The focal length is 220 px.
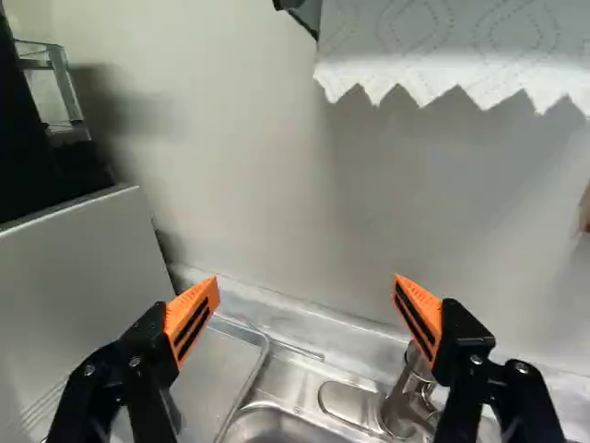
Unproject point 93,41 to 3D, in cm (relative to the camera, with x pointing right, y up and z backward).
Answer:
(-35.0, 31.5, -34.9)

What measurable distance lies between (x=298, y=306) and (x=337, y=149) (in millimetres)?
311

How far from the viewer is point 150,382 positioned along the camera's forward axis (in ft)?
0.308

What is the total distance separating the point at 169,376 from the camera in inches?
4.62

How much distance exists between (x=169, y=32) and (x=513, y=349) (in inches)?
28.28

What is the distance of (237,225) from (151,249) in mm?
163

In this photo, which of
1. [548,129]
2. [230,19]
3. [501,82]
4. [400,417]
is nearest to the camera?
[501,82]

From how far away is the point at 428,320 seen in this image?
12.6cm

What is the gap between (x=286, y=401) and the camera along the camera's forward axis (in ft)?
1.257

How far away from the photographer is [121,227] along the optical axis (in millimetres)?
352

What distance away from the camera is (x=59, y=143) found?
0.966 ft

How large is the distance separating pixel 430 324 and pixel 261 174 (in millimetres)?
310

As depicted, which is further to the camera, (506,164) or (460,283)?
(460,283)

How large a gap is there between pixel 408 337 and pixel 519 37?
427 mm

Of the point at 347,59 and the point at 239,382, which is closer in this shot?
the point at 347,59

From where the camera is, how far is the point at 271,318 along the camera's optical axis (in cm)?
47.5

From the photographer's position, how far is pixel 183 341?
130mm

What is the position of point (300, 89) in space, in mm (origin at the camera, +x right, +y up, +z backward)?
(-3, 183, -285)

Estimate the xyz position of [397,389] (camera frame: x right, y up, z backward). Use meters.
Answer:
(0.134, -0.227, -0.309)

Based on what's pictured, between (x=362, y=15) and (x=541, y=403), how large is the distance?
0.183m

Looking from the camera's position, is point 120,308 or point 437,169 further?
point 120,308

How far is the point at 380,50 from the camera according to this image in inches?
3.94

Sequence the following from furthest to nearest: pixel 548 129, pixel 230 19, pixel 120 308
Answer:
pixel 120 308, pixel 230 19, pixel 548 129
